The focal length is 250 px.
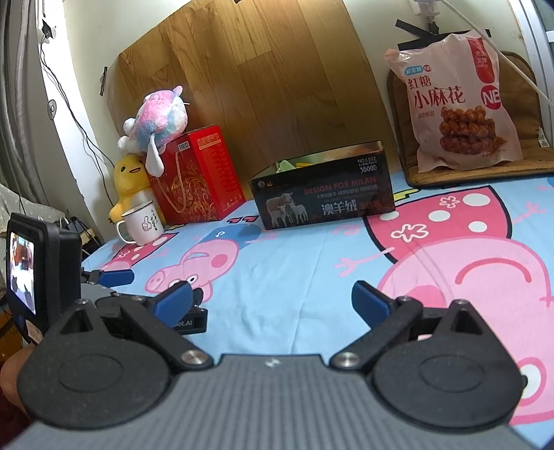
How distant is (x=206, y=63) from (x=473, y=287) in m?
0.643

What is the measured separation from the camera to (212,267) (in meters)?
0.351

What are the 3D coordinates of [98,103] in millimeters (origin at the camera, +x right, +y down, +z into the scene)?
(-603, -415, 687)

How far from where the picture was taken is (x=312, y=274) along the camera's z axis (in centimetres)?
26.1

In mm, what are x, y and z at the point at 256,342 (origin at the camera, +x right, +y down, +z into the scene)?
(-12, 103, 203)

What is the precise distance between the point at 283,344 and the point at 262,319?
3.9 cm

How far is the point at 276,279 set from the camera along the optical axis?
0.907 feet

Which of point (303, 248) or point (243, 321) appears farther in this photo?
point (303, 248)

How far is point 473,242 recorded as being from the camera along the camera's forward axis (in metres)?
0.198

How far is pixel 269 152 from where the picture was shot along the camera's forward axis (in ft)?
1.884

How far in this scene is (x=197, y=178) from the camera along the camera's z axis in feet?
1.713

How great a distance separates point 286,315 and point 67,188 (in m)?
0.940

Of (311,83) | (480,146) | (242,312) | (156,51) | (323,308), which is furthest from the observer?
(156,51)

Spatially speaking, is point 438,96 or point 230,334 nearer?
point 230,334

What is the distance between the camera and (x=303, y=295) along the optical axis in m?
0.237

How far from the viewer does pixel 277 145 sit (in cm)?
56.0

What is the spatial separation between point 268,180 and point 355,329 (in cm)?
24.8

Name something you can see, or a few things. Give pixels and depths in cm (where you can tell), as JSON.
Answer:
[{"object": "white cable", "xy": [499, 52]}, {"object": "leaning snack bag", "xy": [461, 104], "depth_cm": 30.3}]
